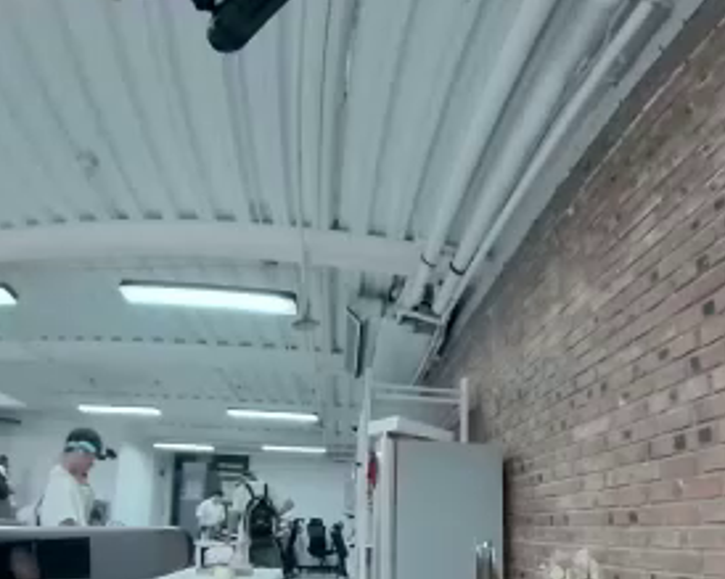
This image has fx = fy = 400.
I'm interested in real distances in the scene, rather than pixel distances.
The distance of the spot at pixel (160, 432) from the spot at pixel (181, 366) is about 0.90 metres.
The spot at pixel (678, 194) and the spot at pixel (646, 487) are 0.86 metres apart.
The camera sees the spot at pixel (414, 239) at a depth of 2.92 metres.
The camera sees the spot at pixel (686, 445) at a depth of 0.71 metres.
Measured in 3D, the distance from the spot at pixel (686, 445) to the spot at pixel (453, 384) is 2.36 metres.
The camera sees the spot at pixel (646, 487) at a depth of 0.79 metres.
